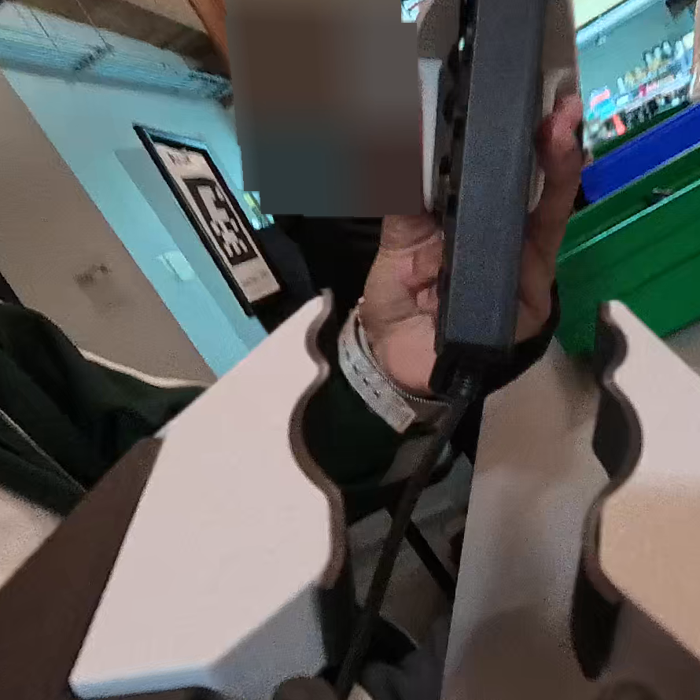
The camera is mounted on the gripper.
### what is distance of the surface at (416, 485) to the camera
Depth: 218 mm.

### what is distance of the surface at (565, 624) to the camera
Depth: 266 mm.

### what is distance of the surface at (670, 616) to the camera
Depth: 62 mm.

